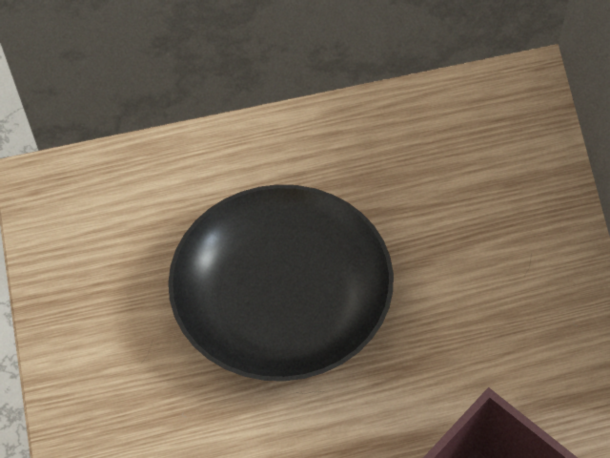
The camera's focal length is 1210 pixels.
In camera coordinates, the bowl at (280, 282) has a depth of 79.3 cm.
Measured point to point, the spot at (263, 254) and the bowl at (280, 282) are 2.5 cm apart.
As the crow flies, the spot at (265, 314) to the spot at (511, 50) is 70.7 cm.
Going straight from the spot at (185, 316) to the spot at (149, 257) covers 6.6 cm.
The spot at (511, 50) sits 138.4 cm from the camera.
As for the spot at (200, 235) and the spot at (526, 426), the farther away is the spot at (200, 235).
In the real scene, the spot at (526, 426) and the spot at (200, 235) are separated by 25.5 cm, point to point.
